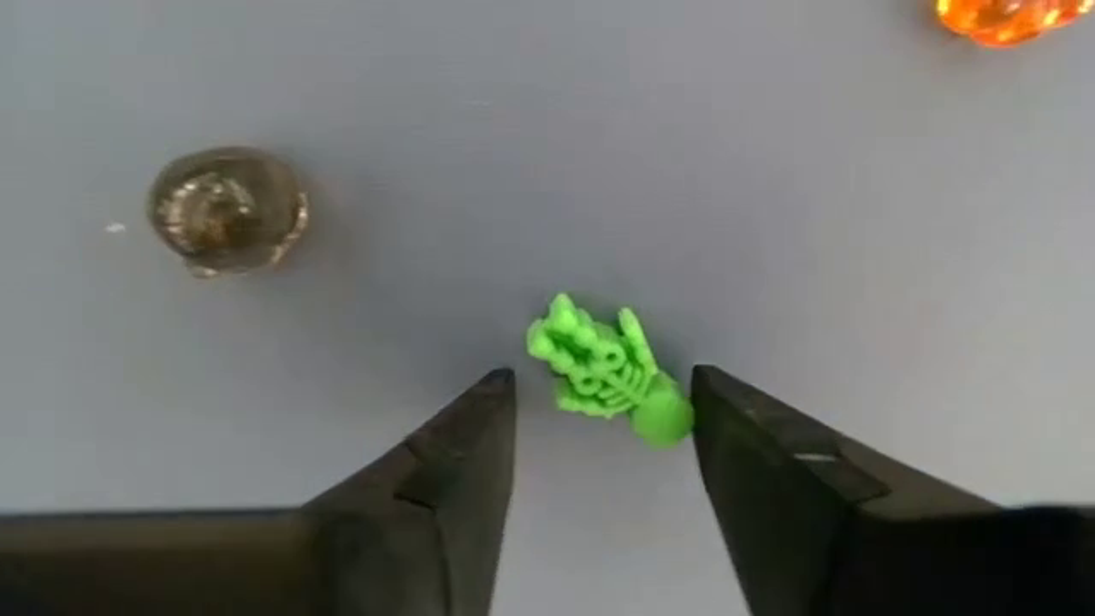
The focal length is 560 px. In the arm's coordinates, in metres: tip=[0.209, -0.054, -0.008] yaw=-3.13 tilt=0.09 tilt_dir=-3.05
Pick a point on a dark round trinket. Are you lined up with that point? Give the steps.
Dark round trinket: at (230, 207)
Where the gripper would land: (600, 398)
Error right in the picture ≈ -0.058 m
Error up in the picture ≈ 0.041 m
Picture right, in the arm's axes = (cos(yaw), sin(yaw)) = (cos(-3.13), sin(-3.13)) = (-1.000, -0.012)
Picture up, in the arm's axes = (-sin(yaw), cos(yaw)) = (0.012, -1.000)
Move = error right × picture right + error up × picture up = -0.058 × (-1.000, -0.012) + 0.041 × (0.012, -1.000) = (0.058, -0.040) m
Target = tip + move = (0.209, -0.054) + (0.058, -0.040) = (0.267, -0.094) m
Distance to move = √(0.058² + (-0.040)²) = 0.070 m
Lined up (within 0.02 m)? 0.070 ≥ 0.02, so no
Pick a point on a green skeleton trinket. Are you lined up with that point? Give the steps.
Green skeleton trinket: at (603, 372)
Where the gripper would land: (600, 398)
Error right in the picture ≈ -0.002 m
Error up in the picture ≈ 0.011 m
Picture right, in the arm's axes = (cos(yaw), sin(yaw)) = (cos(-3.13), sin(-3.13)) = (-1.000, -0.012)
Picture up, in the arm's axes = (-sin(yaw), cos(yaw)) = (0.012, -1.000)
Move = error right × picture right + error up × picture up = -0.002 × (-1.000, -0.012) + 0.011 × (0.012, -1.000) = (0.002, -0.011) m
Target = tip + move = (0.209, -0.054) + (0.002, -0.011) = (0.211, -0.065) m
Distance to move = √(0.002² + (-0.011)²) = 0.011 m
Lined up (within 0.02 m)? 0.011 < 0.02, so yes
